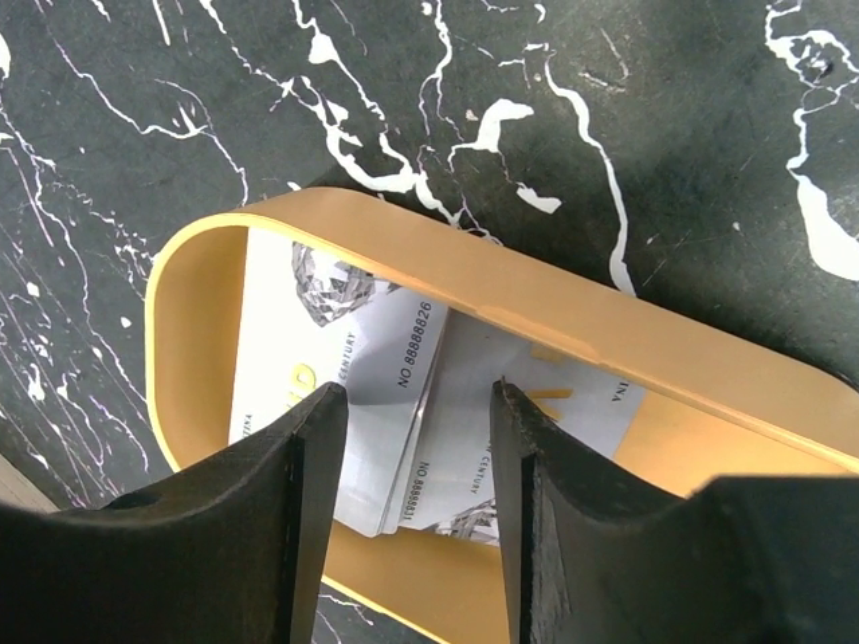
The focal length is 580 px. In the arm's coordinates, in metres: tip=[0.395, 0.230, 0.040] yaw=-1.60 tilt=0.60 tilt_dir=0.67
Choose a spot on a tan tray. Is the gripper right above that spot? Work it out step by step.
Tan tray: at (742, 415)
Going straight down, the gripper lands at: (414, 396)
Gap right in the image ≈ 0.071 m
Gap up in the image ≈ 0.023 m, ignoring height (the point only appears below the landing spot because of the viewpoint)
Image right, in the arm's axes = (cos(yaw), sin(yaw)) = (cos(-1.60), sin(-1.60)) = (-0.029, -1.000)
Image up, in the arm's axes = (-sin(yaw), cos(yaw)) = (1.000, -0.029)
Move = gap right × image right + gap up × image up = 0.071 × (-0.029, -1.000) + 0.023 × (1.000, -0.029) = (0.021, -0.072) m
Goal = tip + move = (0.395, 0.230) + (0.021, -0.072) = (0.416, 0.158) m
Distance to move = √(0.021² + (-0.072)²) = 0.075 m
Lined up (within 0.02 m)? 0.075 ≥ 0.02, so no
